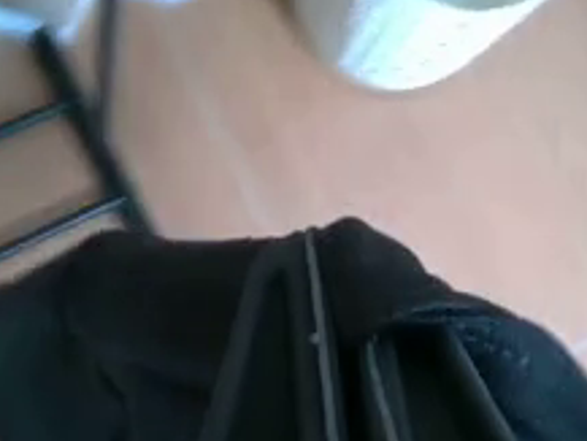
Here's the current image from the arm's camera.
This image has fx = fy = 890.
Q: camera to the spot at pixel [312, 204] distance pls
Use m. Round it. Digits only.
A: 1.4
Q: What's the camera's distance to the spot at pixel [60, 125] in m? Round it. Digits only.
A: 1.3
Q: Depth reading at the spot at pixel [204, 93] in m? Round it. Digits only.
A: 1.4
